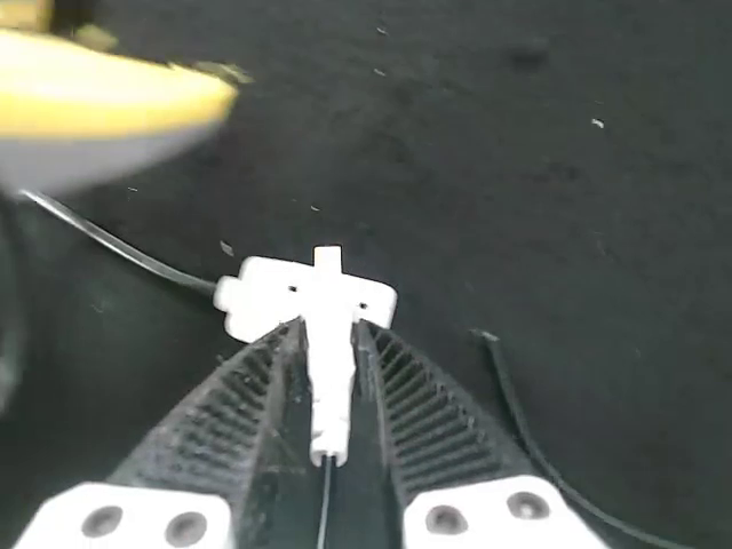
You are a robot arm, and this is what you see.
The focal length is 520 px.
Along the camera's viewing axis, the point at (x=673, y=108) is 8 in out.
Out of the point at (x=660, y=133) and the point at (x=333, y=334), the one further from the camera is the point at (x=660, y=133).
The point at (x=622, y=395) sits 7 in from the camera.
The point at (x=249, y=98) lies at roughly 8 in from the camera.
In this image, the depth of the point at (x=18, y=386) is roughly 7 in.
The scene depth at the point at (x=209, y=66) is 8 in.
